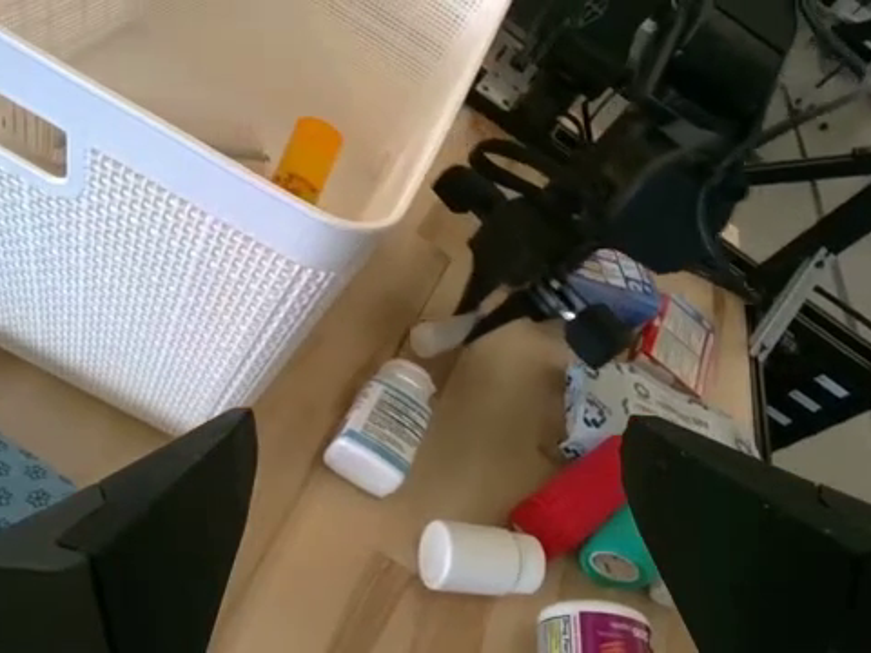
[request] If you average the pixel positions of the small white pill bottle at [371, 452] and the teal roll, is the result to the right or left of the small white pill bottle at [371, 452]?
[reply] right
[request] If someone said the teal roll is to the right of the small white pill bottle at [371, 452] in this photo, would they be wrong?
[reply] no
